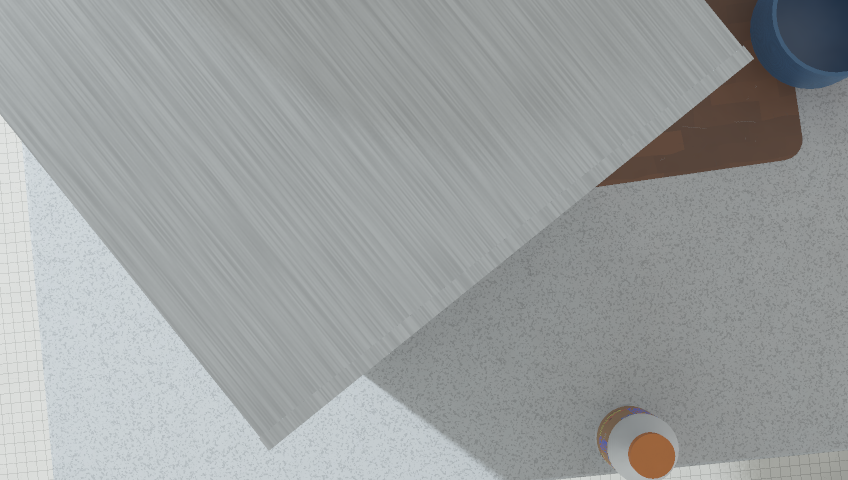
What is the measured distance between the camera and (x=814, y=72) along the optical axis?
3.919ft

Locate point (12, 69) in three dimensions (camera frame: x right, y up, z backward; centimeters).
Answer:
(-15.1, 6.2, -61.7)

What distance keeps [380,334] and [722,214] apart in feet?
2.304

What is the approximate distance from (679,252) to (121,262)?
0.723 meters

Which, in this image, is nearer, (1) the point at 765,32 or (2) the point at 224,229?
(2) the point at 224,229

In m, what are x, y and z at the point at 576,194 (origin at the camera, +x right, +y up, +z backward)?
(0.056, 0.017, -0.616)

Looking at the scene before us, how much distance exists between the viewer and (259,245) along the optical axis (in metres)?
0.616

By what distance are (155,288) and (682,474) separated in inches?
64.37

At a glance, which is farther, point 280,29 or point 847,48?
point 847,48

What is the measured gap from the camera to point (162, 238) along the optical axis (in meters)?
0.615

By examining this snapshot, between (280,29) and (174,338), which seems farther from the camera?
(174,338)

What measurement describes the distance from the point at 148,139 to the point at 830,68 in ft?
2.545

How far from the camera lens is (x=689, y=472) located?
7.109ft

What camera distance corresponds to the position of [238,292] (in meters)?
0.615

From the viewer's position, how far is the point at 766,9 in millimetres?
1217

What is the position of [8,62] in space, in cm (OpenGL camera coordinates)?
(-15.2, 6.5, -61.7)

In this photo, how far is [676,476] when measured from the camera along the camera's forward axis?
2.167 m

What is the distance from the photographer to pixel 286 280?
2.019ft

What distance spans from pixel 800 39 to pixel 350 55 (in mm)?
728

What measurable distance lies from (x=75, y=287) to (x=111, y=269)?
0.030 meters

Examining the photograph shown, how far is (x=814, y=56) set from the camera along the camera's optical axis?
1.270 metres
